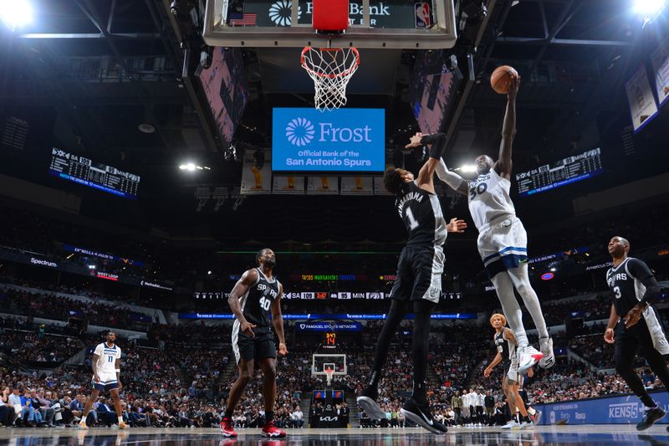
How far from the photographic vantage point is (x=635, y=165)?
2655cm

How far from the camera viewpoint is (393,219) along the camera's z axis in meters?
31.9

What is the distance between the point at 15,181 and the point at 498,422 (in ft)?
93.4

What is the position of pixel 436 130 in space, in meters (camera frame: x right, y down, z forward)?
(2.68, -2.42, 12.96)

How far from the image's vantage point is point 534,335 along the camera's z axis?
104 feet

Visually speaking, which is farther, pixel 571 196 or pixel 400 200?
pixel 571 196

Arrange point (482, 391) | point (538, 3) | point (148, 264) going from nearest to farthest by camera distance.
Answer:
point (538, 3)
point (482, 391)
point (148, 264)

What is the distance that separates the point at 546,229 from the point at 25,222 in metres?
33.8

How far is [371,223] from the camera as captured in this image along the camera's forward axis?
3225 centimetres

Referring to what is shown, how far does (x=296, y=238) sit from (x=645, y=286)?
28271 millimetres

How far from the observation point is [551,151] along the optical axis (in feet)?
72.7

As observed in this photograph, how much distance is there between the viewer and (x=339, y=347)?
31.7m

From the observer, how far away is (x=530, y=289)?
4.36 metres

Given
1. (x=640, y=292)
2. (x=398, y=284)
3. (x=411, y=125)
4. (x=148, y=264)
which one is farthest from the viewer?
(x=148, y=264)

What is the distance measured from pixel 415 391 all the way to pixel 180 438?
2573 mm

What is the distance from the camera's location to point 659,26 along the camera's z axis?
510 inches

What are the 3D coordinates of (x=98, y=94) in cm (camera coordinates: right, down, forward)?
(-841, -459, 1752)

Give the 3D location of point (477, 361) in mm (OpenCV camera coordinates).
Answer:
(8947, 8711, 30859)

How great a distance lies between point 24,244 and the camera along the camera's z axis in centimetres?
2905

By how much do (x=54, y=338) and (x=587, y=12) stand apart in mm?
28799

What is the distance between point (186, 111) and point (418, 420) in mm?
16841

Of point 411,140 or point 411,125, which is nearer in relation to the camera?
point 411,140
